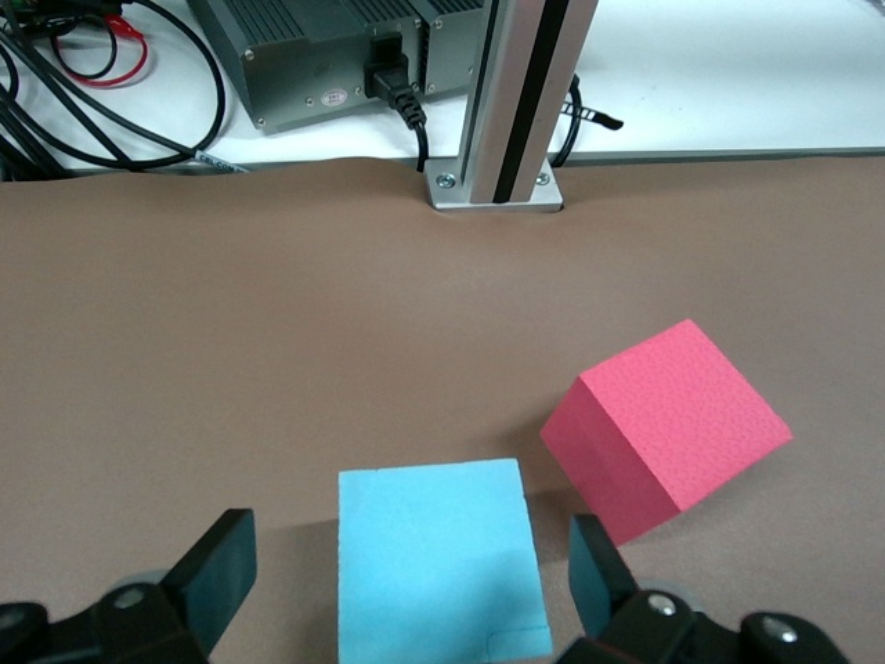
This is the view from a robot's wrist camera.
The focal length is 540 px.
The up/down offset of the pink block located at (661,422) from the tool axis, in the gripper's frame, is 2.8 cm up.
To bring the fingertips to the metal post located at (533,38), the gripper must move 4.8 cm to the right, 18.6 cm up and 8.4 cm forward.
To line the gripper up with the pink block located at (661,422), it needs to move 8.9 cm to the right.
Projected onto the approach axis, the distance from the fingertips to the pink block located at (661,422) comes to 3.5 cm.
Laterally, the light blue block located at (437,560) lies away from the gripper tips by 0.8 cm to the right.
